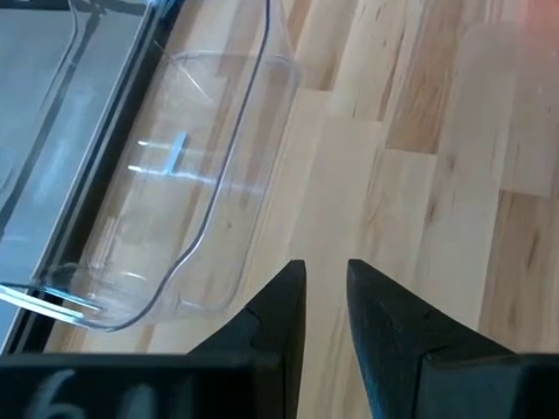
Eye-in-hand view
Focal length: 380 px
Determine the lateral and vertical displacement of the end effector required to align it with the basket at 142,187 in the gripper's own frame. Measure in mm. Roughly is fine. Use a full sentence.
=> The alignment correction needed for the basket at 142,187 in the gripper's frame is 147 mm to the left and 38 mm down.
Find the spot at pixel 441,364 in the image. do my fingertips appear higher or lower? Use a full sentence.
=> In the image, the fingertips appear higher than the spot at pixel 441,364.
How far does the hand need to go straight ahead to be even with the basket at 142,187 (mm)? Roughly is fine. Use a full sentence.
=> The forward offset of the basket at 142,187 from the gripper's fingertips along the tool axis is 225 mm.
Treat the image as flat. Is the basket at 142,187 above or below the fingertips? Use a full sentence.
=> In the image, the basket at 142,187 is above the fingertips.
